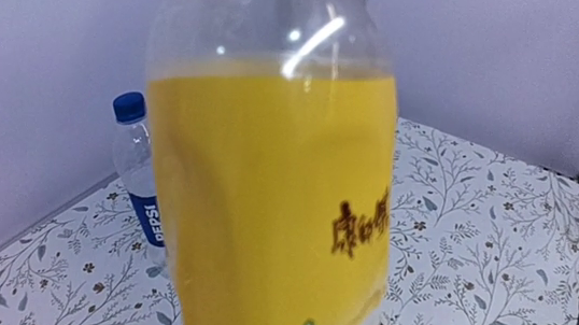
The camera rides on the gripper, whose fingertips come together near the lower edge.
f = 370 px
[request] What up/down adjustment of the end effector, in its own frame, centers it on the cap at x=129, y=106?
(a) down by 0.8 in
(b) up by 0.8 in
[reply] a
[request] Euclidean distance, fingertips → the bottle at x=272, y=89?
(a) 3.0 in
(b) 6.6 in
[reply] a
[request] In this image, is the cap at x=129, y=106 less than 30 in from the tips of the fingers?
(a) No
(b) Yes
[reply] b
